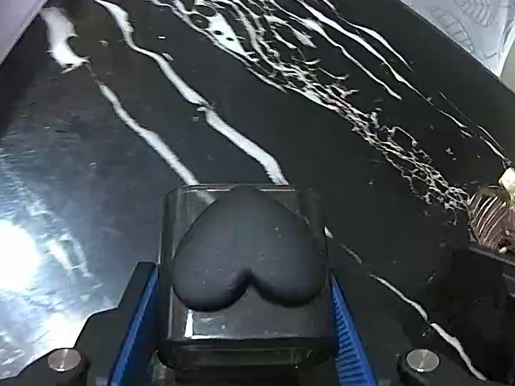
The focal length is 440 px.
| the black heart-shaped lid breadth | 3.3 cm |
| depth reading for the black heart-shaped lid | 10.0 cm |
